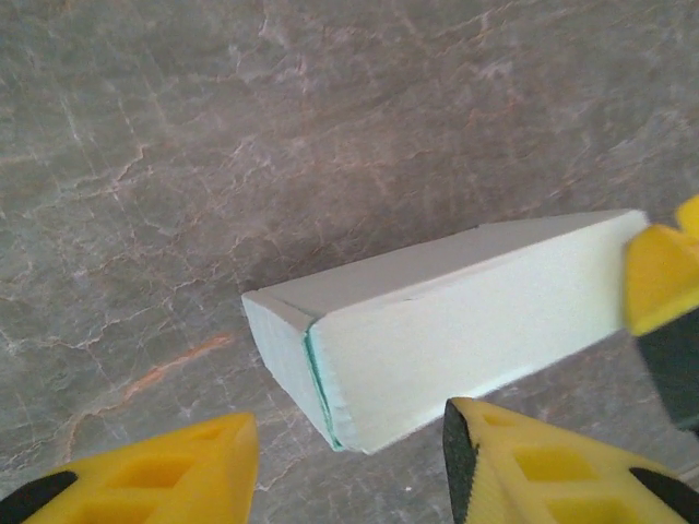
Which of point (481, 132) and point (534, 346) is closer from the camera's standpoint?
point (534, 346)

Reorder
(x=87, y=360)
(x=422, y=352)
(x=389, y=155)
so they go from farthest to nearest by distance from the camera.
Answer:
(x=389, y=155), (x=87, y=360), (x=422, y=352)

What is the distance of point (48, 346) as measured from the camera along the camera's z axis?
0.184 m

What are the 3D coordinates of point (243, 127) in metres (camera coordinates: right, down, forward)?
(-0.049, -0.066, 0.208)

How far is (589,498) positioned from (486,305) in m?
0.091

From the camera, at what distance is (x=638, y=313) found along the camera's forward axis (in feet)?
0.496

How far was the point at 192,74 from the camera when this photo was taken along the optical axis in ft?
0.648

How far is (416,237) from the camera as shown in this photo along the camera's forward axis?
0.832 feet

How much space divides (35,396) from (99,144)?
0.113 metres

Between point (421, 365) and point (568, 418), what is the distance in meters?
0.249

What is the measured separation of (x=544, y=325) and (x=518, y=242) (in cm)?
3.3

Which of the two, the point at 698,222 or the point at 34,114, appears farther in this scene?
the point at 698,222

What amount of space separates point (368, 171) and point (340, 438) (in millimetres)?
150

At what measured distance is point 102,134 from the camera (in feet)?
0.608

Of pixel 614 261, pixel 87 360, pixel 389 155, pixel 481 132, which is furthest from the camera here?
pixel 481 132

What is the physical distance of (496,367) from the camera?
0.145 meters

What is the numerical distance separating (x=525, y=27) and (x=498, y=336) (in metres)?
0.226

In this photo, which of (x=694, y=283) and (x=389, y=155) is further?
(x=389, y=155)

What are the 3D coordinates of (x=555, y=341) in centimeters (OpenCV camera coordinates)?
(7.6, 2.8, 15.5)

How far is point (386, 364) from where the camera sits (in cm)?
12.9

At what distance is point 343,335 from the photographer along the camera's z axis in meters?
0.124

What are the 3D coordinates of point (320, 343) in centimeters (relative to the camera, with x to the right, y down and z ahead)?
(-0.7, 2.3, 12.2)

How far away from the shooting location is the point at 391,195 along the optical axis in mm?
244
